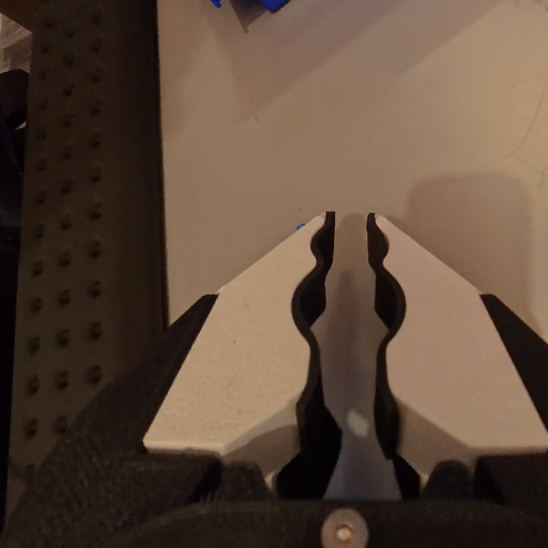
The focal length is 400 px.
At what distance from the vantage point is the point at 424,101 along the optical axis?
0.550 feet

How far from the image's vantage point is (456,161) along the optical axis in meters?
0.157

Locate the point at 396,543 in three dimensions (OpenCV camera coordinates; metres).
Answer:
(0.016, 0.032, 0.048)

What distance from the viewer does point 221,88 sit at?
0.772 feet

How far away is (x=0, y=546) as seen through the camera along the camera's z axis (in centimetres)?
6.1

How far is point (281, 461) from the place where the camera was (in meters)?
0.075

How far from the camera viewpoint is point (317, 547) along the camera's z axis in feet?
0.163

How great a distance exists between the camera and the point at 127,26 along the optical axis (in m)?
0.258

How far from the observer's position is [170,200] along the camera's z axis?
24.4 centimetres

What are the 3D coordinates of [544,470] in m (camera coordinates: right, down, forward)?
(0.041, 0.029, 0.055)

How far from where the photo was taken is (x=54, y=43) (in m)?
0.289
